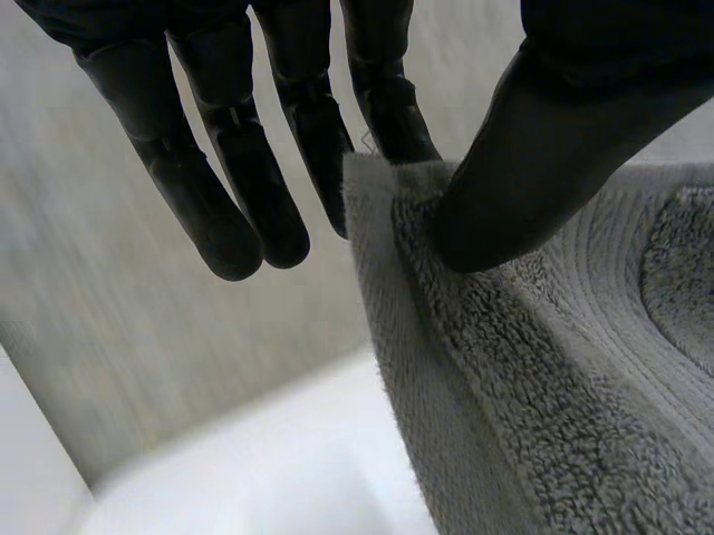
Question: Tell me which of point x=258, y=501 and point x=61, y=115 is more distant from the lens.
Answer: point x=61, y=115

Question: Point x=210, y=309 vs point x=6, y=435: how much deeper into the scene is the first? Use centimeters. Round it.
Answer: 12

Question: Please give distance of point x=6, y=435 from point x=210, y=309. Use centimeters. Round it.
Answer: 25

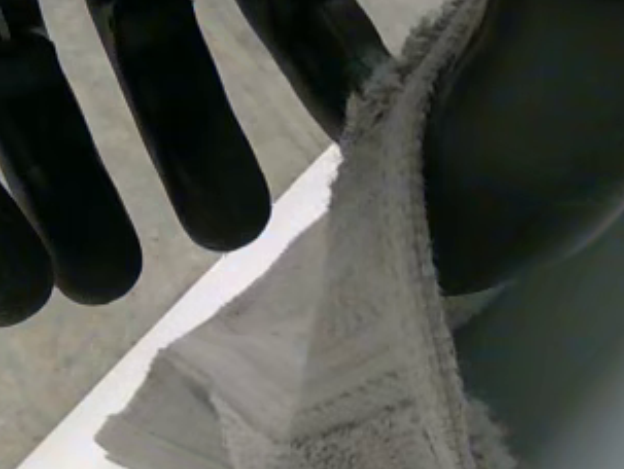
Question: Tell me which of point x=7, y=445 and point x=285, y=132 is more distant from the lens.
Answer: point x=285, y=132

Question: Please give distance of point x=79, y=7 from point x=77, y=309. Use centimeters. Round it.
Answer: 24

